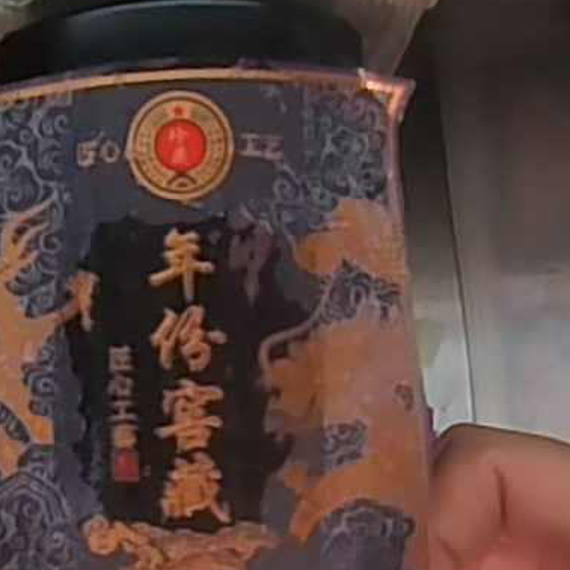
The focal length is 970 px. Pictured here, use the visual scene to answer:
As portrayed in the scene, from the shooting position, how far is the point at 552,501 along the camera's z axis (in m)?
0.201

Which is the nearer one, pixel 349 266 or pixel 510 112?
pixel 349 266

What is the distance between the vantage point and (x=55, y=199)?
0.599ft

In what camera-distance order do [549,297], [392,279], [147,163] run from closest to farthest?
1. [147,163]
2. [392,279]
3. [549,297]

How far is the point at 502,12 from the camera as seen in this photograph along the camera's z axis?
1.231 feet

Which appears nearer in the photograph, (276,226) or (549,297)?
(276,226)

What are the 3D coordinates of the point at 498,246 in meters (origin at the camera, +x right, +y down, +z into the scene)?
(0.073, -0.013, 0.346)

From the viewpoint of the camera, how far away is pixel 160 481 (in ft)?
0.581

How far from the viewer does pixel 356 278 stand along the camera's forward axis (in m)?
0.193

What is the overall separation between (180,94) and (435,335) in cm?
17.9

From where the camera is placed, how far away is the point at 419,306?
13.28 inches

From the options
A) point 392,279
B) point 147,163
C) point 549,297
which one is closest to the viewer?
point 147,163

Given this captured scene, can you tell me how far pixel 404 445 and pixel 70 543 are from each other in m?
0.068

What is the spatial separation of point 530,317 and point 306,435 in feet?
0.569

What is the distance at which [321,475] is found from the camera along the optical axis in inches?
7.39

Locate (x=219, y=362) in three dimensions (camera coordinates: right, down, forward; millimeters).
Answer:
(-12, 14, 178)

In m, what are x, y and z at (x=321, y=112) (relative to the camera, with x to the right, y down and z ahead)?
(0.007, -0.034, 0.191)

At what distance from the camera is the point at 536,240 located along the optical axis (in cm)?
34.9

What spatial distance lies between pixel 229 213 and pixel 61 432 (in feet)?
0.175

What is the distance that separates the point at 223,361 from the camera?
17.9cm

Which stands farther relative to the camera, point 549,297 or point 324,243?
point 549,297

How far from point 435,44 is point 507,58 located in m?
0.027

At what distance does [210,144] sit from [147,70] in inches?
0.70
